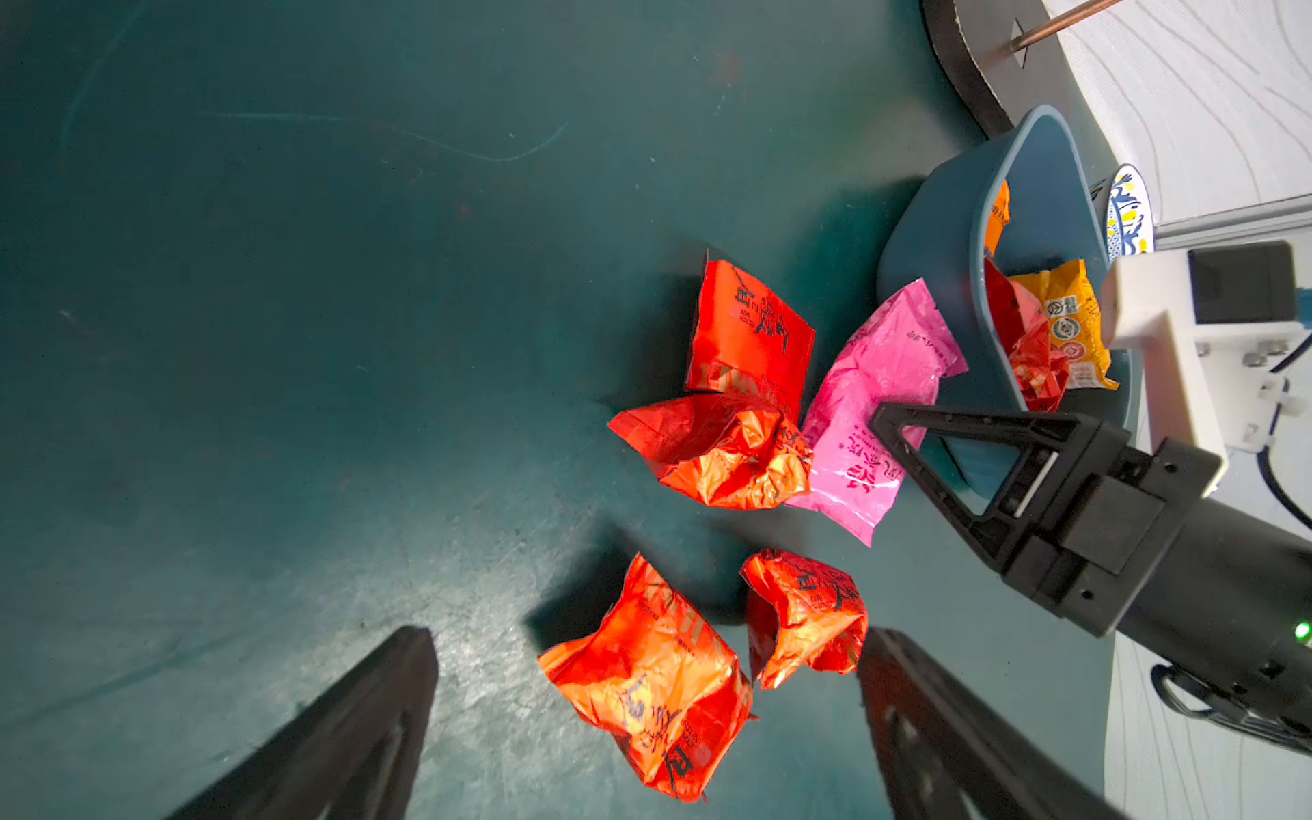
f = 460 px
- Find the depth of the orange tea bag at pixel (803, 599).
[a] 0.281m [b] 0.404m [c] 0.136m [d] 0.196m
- [d]
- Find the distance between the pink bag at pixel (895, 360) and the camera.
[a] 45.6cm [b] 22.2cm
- [b]
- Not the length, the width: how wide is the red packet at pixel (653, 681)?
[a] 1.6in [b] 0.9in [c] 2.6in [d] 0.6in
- [c]
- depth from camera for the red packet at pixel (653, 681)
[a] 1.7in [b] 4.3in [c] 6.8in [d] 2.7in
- [c]
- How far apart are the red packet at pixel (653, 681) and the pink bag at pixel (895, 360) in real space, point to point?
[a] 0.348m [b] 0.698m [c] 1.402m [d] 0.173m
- [d]
